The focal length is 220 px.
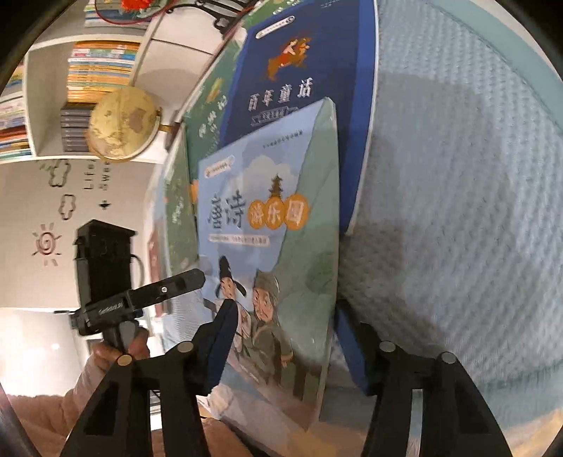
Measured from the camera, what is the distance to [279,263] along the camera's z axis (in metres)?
0.143

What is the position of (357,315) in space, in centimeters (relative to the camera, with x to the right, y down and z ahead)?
(3.9, 3.5, 10.4)

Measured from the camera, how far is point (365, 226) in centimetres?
10.1

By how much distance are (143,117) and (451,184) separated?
1.862 feet

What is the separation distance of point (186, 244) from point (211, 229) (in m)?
0.091

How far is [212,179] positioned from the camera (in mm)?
215

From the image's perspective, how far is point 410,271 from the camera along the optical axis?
84 millimetres

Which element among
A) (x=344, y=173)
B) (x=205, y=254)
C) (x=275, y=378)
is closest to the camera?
(x=344, y=173)

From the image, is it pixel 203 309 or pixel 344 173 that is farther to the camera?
pixel 203 309

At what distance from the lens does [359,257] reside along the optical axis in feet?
0.342

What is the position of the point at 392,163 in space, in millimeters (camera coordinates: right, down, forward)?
(52, -40, 88)

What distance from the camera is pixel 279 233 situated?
14.2 cm

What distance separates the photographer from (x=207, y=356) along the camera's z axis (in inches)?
2.89

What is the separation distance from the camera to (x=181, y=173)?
0.310 m

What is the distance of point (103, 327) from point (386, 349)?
22.7 cm

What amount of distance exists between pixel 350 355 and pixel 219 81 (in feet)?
1.058

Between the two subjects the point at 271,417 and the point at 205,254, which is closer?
the point at 271,417
